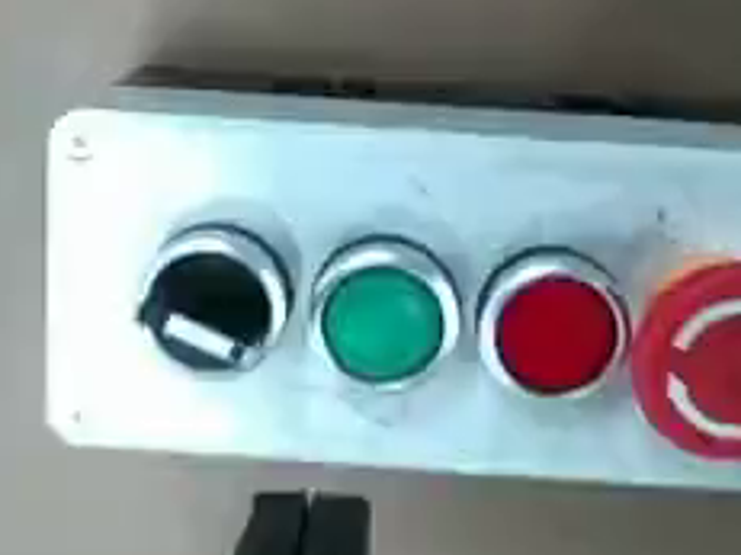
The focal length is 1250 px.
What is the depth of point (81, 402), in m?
0.256
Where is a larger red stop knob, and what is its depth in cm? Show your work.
Location: (736, 364)
Edge pixels: (736, 258), (736, 460)
Size in the image = 460 − 258 = 202 px
Real size ≈ 3.8 cm
Depth = focal length × real size ÷ size in the image = 1250 × 3.8 ÷ 202 = 23.5 cm
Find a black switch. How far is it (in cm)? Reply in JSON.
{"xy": [210, 303], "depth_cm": 23.8}
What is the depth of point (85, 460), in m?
0.328
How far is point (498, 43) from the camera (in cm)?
30.5
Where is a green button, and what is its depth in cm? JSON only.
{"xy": [383, 322], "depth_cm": 23.9}
